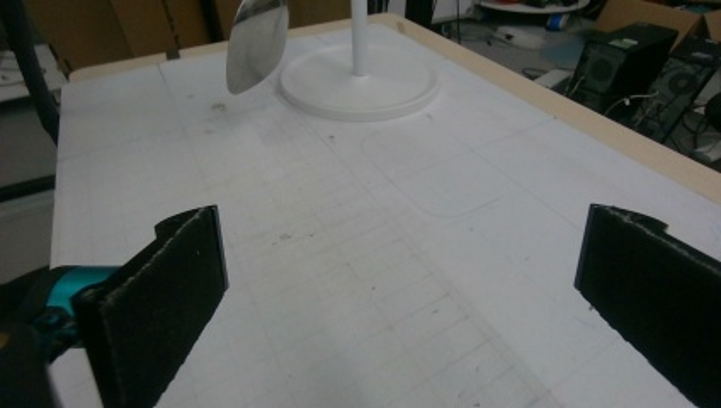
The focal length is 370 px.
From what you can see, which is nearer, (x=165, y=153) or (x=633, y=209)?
(x=633, y=209)

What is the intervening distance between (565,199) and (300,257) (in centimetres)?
23.0

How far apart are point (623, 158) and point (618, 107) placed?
144.9 cm

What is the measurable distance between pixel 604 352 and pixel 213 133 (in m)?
0.399

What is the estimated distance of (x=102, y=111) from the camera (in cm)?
45.0

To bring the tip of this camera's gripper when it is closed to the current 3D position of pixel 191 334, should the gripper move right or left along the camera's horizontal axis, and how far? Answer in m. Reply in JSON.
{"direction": "left", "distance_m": 0.043}

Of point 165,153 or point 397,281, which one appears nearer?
point 397,281

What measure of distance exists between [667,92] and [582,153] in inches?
55.52

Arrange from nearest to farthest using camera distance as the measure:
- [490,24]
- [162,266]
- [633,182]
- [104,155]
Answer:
[162,266]
[633,182]
[104,155]
[490,24]

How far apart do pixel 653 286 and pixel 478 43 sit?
2.892 m

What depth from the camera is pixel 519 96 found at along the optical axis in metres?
0.476

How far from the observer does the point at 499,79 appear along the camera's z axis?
1.702ft

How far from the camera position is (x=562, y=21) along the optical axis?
2747 mm

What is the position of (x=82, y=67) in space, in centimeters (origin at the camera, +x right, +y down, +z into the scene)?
(-129.1, -64.3, 170.6)

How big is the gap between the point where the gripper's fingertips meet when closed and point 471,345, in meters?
0.146

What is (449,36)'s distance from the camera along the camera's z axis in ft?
8.683

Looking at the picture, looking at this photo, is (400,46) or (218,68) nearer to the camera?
(218,68)

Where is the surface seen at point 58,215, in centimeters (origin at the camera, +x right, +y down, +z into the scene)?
(-25.8, 0.9, 31.4)

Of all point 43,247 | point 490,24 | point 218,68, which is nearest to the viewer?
point 218,68

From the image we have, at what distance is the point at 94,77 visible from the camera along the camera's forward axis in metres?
0.564

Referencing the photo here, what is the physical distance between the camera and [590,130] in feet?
1.353

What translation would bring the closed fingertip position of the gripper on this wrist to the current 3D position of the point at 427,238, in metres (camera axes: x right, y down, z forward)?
(0.044, 0.018, 0.175)

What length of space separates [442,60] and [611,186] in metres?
0.318

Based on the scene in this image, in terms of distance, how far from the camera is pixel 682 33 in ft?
5.681

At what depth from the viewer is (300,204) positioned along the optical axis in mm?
318

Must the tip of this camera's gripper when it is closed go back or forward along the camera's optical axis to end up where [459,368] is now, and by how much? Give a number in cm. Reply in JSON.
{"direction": "forward", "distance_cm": 10.0}

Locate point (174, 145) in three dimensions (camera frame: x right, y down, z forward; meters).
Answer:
(-0.198, -0.064, 0.393)
